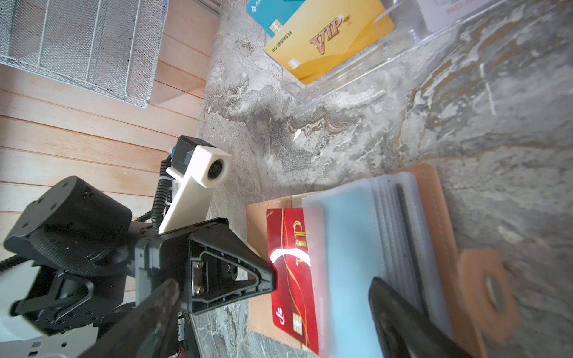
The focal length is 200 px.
the spot at pixel [168, 334] range from camera: 8.3 centimeters
the spot at pixel [494, 124] range from camera: 9.2 centimeters
the spot at pixel [163, 297] vs the spot at pixel [344, 261] closest: the spot at pixel [163, 297]
the spot at pixel [168, 334] to the spot at pixel [98, 294] dist: 19.2 centimeters
nearer item, the spot at pixel [417, 160] vs the spot at pixel [98, 294]: the spot at pixel [417, 160]
dist the spot at pixel [497, 204] to the spot at pixel [494, 124]: 3.4 centimeters
the spot at pixel [497, 204] distance to camera: 8.7 centimeters
distance between the spot at pixel [344, 261] and the spot at pixel [163, 297]: 8.7 centimeters
